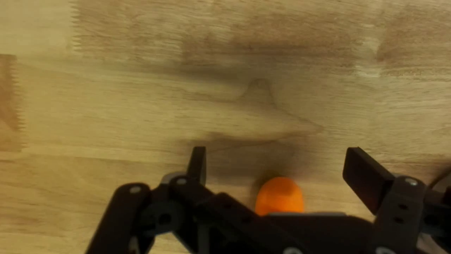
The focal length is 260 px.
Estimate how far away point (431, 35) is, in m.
0.18
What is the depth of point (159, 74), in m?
0.20
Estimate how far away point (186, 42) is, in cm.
19.1
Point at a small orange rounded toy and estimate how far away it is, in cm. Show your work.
Location: (279, 197)
Edges: (257, 197), (301, 193)
Size in the image = sqrt((301 - 257)**2 + (197 - 193)**2) = 44 px
Actual size ~ 3.4 cm
Depth = focal length * actual size / size in the image = 260 * 3.4 / 44 = 20.1 cm
